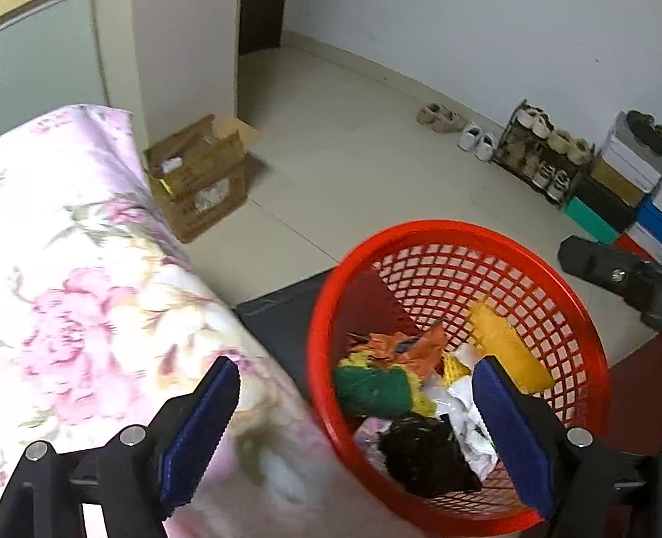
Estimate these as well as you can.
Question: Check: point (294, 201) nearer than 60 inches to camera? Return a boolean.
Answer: true

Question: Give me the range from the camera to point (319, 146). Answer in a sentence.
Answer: The camera's distance to point (319, 146) comes out to 54.6 inches.

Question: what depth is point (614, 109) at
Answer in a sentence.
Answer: By my estimate, point (614, 109) is 45.1 inches from the camera.

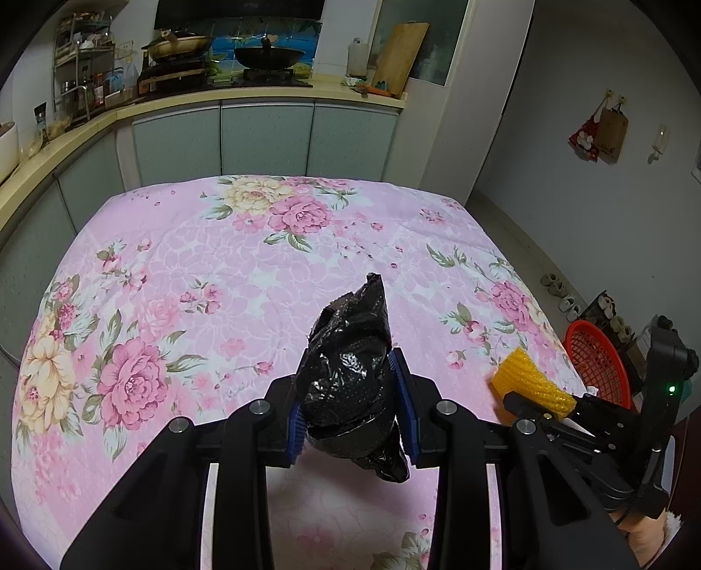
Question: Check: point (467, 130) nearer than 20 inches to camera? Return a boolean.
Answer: false

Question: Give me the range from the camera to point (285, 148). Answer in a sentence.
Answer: The camera's distance to point (285, 148) comes out to 37.7 inches.

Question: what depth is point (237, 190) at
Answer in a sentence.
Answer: By my estimate, point (237, 190) is 13.5 inches from the camera.

